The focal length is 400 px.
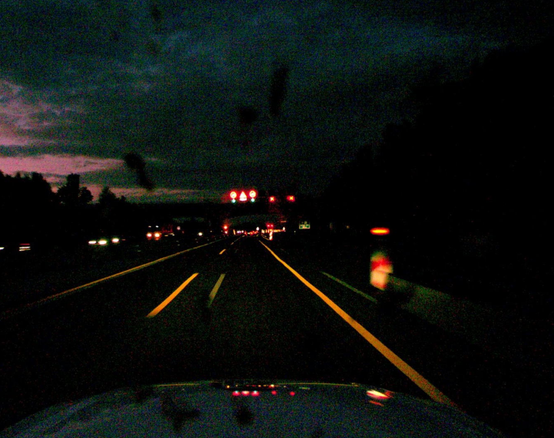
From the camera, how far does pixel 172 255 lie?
2438 centimetres

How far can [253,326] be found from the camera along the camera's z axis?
248 inches

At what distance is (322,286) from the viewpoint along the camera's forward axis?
10.7 m

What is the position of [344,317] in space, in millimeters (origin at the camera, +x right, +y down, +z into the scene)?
(1133, 1653, 6945)

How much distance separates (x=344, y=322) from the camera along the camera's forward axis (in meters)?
6.64

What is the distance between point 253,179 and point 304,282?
214ft

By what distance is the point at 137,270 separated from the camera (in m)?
15.0

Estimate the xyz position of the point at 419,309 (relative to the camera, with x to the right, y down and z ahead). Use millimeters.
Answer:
(2343, 1482, 6883)

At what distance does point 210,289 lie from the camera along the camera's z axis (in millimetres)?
10382

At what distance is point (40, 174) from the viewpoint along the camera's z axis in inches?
2945

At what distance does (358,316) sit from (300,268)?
336 inches

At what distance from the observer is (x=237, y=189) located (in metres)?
75.7

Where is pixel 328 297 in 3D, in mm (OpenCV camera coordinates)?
(1098, 1687, 8864)

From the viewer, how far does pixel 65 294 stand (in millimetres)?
9347

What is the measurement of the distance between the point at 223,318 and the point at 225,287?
3687 millimetres
